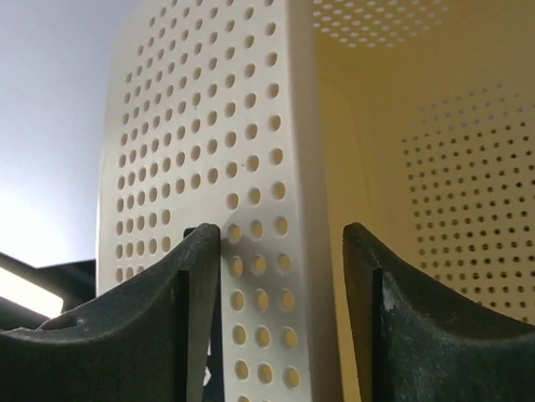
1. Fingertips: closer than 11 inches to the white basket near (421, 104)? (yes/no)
yes
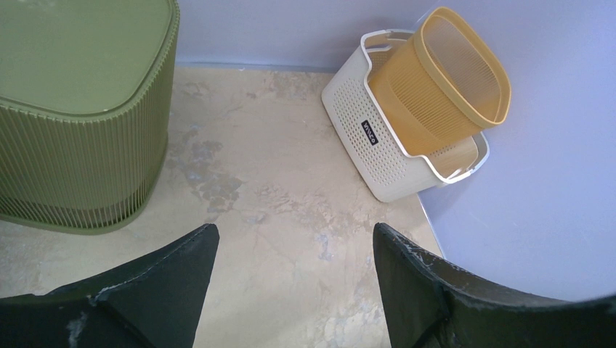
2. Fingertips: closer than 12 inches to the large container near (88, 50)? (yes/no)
yes
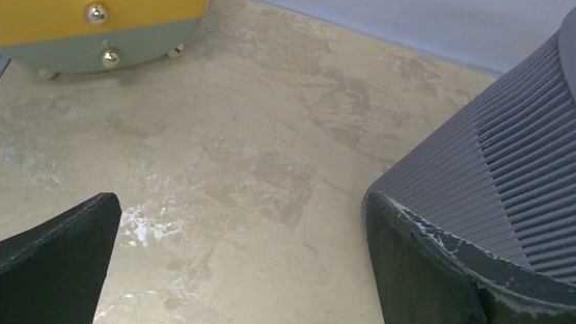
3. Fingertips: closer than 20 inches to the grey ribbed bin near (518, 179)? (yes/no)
yes
